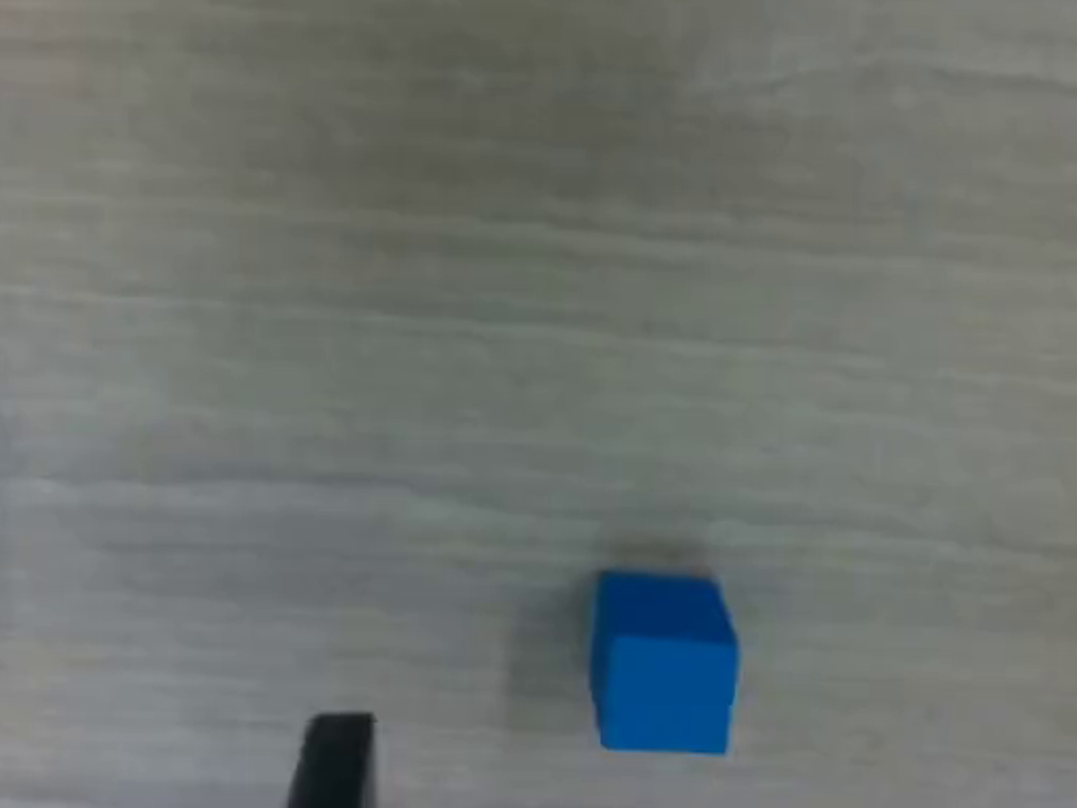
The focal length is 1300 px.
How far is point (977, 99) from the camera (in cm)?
25.1
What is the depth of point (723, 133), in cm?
25.2
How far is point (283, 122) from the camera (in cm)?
25.2
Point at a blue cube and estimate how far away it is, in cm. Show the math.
Pixel: (663, 642)
Endpoints: (660, 751), (669, 576)
Span in the image = √((669 − 660)² + (751 − 576)²) = 175 px
Actual span ≈ 3.5 cm
Depth = focal length × actual span / span in the image = 1300 × 3.5 / 175 = 26.0 cm
